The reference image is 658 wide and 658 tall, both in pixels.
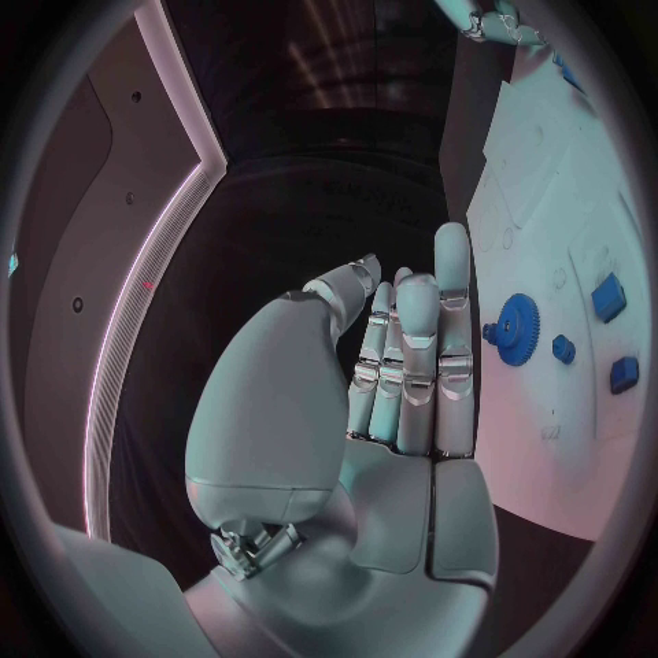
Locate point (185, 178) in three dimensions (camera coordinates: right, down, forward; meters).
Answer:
(-1.093, -0.907, 0.961)

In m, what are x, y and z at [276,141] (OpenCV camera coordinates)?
(-0.394, -1.069, 1.031)

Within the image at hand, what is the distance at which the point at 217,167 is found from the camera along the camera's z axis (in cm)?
112.0

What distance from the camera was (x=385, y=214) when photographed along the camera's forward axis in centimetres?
80.1

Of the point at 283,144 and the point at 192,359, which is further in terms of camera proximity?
the point at 283,144

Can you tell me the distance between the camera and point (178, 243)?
3.350 feet

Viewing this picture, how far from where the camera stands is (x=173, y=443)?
0.649 m

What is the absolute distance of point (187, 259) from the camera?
956mm

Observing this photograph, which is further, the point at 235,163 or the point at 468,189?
the point at 235,163

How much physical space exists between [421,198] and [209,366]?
1.219m

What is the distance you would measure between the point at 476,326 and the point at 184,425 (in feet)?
3.542

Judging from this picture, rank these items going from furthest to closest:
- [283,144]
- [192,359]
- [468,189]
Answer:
[283,144] > [192,359] > [468,189]

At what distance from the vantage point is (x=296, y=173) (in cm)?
98.9

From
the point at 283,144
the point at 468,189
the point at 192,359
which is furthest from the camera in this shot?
the point at 283,144

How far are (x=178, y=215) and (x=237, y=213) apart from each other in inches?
21.06

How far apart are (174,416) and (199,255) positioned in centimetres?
75.0

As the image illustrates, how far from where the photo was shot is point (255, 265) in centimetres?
83.6

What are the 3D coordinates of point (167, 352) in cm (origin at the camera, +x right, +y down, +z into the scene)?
(-89.5, 9.9, 78.4)

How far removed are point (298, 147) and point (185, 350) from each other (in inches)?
48.90

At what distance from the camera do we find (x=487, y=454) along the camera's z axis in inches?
6.18

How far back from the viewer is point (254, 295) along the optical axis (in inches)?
31.09

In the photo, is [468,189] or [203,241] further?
[203,241]

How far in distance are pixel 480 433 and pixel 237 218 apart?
4.161ft
